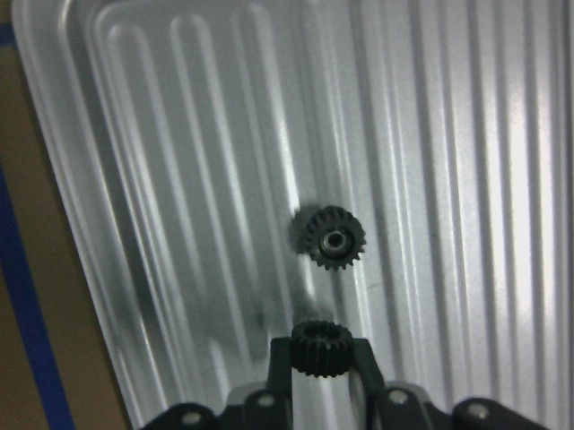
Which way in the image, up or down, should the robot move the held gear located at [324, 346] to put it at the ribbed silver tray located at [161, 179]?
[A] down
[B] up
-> [B]
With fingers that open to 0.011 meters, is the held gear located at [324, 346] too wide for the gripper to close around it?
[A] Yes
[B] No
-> [A]
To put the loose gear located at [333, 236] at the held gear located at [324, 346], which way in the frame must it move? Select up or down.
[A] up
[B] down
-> [B]
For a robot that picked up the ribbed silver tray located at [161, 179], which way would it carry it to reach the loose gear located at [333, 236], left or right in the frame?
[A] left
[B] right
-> [B]
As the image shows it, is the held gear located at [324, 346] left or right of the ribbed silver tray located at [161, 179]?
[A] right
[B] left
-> [A]
